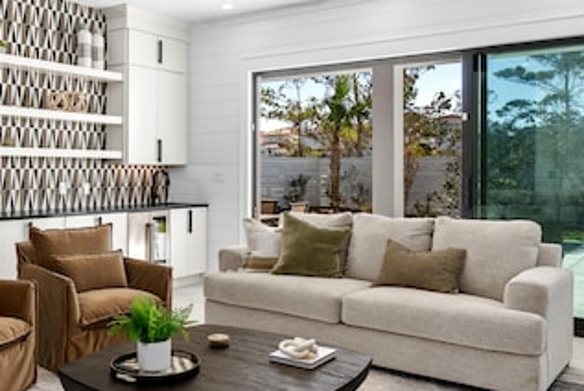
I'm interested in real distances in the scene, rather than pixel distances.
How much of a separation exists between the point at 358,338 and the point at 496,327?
858 mm

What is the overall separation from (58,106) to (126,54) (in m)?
0.88

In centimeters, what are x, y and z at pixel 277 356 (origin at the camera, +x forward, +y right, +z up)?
(301, -8, -75)

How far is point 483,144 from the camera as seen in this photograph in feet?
17.6

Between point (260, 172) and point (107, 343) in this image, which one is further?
point (260, 172)

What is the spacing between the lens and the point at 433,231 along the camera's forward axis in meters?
4.50

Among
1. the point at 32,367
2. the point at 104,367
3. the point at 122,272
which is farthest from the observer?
the point at 122,272

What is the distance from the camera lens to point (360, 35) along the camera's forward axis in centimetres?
586

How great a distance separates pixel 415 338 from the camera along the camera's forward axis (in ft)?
12.7

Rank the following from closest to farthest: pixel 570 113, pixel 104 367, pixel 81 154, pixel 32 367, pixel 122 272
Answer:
1. pixel 104 367
2. pixel 32 367
3. pixel 122 272
4. pixel 570 113
5. pixel 81 154

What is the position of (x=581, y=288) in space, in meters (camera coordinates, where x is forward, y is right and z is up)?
(5.05, 2.16, -0.69)

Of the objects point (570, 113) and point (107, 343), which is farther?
point (570, 113)

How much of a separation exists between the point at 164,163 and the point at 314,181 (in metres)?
1.60

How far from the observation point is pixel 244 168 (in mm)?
6615

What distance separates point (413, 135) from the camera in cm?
608

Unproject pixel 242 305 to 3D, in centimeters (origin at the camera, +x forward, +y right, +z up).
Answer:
(456, -36, -77)

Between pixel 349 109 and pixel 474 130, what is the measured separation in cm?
139

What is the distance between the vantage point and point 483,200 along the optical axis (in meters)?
5.39

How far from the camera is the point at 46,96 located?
5.74 meters

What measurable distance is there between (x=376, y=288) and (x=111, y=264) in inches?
69.2

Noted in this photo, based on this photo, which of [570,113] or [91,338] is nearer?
[91,338]

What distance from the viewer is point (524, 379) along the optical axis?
3548mm

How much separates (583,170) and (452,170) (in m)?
1.17
